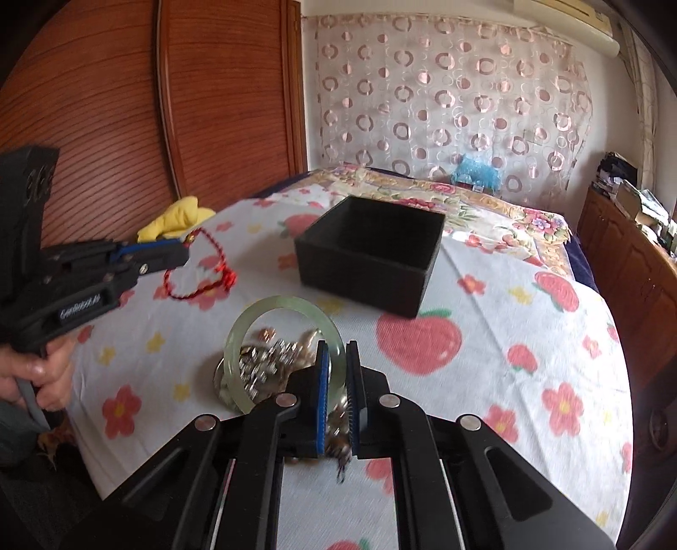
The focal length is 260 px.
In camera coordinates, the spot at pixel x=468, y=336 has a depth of 0.216 meters.
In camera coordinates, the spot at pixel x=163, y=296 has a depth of 0.273 meters.
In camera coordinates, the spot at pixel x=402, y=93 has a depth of 1.560 meters.
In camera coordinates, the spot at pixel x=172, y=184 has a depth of 0.773 meters.
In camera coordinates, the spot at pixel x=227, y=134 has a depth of 0.882 meters.
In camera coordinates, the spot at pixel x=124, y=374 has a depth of 0.185 meters.
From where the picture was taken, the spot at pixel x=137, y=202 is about 0.668 meters away.
